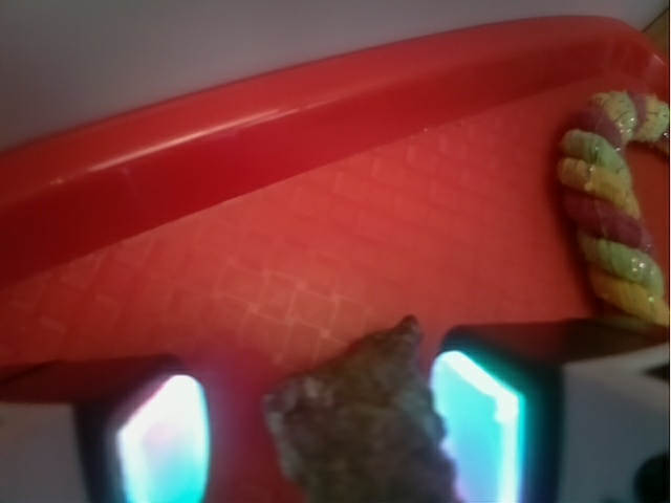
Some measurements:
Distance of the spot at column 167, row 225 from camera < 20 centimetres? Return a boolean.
True

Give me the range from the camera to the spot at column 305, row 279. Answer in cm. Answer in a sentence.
Seen from the camera, the spot at column 305, row 279 lies at a depth of 7 centimetres.

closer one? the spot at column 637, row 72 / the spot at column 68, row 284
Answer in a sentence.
When the spot at column 637, row 72 and the spot at column 68, row 284 are compared by distance to the camera, the closer is the spot at column 68, row 284.

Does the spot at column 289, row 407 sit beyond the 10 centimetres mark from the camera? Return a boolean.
False

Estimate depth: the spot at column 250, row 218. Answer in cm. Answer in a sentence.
The distance from the camera to the spot at column 250, row 218 is 7 centimetres.

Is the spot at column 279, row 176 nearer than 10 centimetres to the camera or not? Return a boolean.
True

